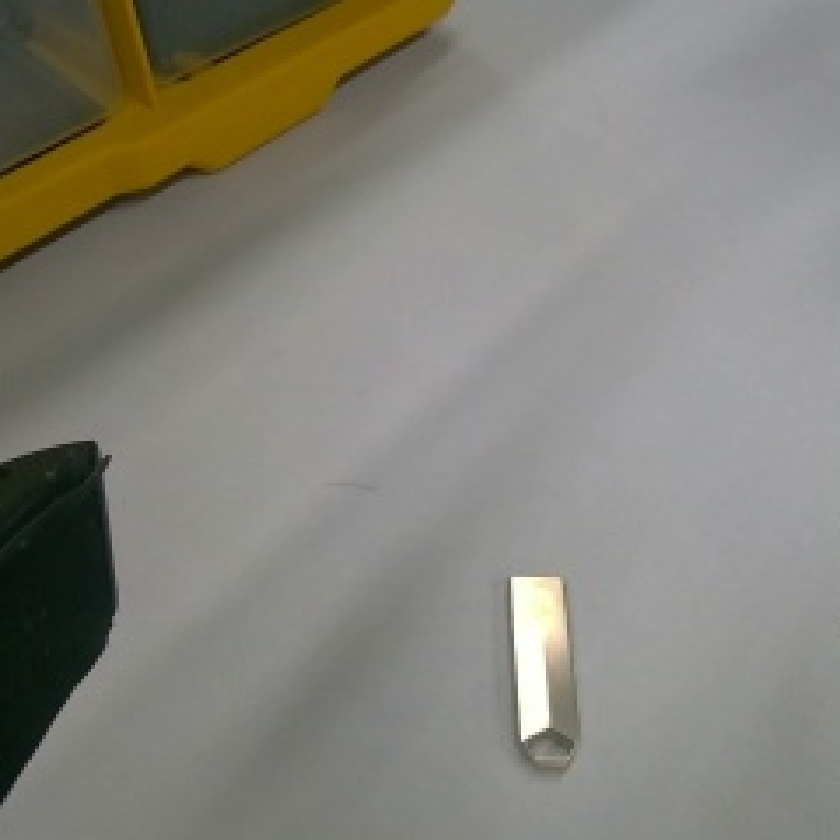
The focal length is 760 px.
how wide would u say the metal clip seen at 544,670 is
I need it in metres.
About 0.012 m.
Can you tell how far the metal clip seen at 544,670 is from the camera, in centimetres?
About 15.5 cm.
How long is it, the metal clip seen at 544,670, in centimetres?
About 3.8 cm.
